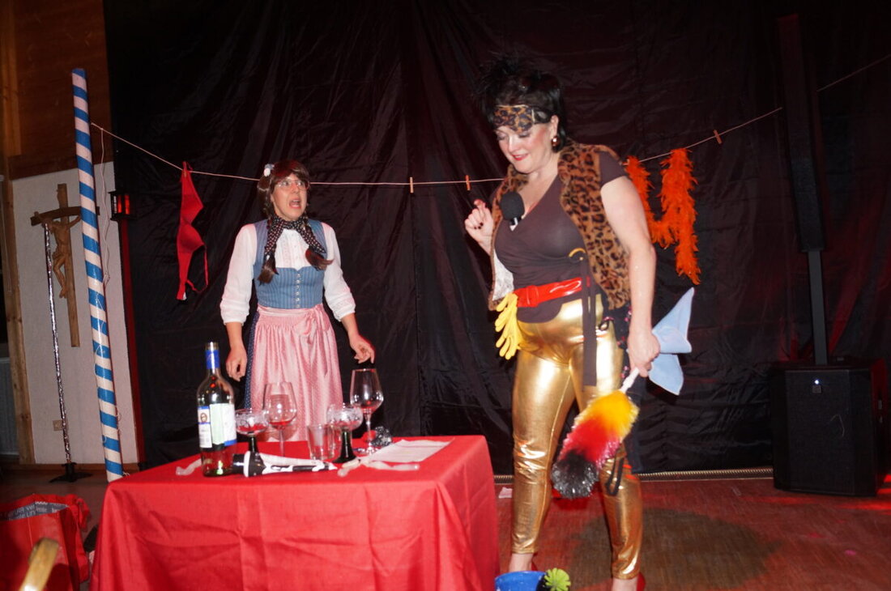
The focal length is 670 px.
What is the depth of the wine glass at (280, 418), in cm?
159.1
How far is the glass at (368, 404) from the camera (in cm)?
161.1
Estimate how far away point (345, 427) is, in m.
1.489
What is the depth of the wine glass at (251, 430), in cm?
160.1
